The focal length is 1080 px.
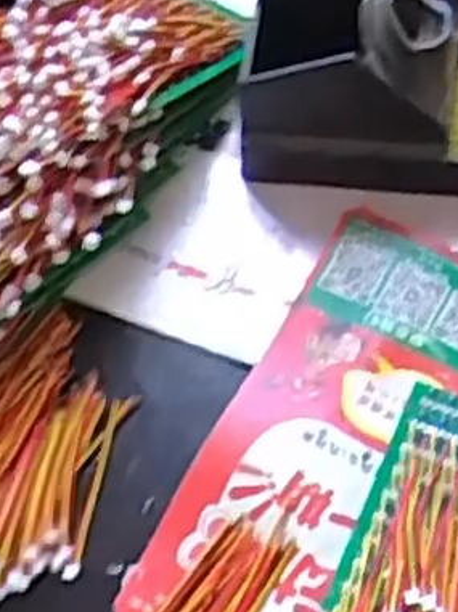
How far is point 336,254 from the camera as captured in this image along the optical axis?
18.18 inches

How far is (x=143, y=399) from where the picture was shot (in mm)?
454

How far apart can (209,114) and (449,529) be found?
22.0 cm

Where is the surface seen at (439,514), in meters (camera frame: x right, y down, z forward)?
(0.079, 0.079, 0.403)

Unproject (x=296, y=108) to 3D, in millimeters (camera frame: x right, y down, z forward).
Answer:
(29, -83, 467)

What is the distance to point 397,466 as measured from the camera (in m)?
0.416

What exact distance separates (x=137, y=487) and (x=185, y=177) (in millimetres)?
148

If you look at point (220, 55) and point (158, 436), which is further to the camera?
point (220, 55)

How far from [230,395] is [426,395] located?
0.082m

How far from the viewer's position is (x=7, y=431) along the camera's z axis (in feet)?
1.457

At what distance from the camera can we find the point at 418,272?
1.477 feet

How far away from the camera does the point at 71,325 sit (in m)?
0.470

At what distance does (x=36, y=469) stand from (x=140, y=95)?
0.159m

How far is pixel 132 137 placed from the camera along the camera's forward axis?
1.527ft

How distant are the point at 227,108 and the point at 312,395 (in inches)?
5.96

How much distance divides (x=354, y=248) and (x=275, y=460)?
100 mm

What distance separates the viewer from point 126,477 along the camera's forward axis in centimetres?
43.9

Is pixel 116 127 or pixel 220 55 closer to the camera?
pixel 116 127

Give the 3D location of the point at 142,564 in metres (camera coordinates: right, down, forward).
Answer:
(-0.034, 0.100, 0.416)

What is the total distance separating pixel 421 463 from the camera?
0.416 meters
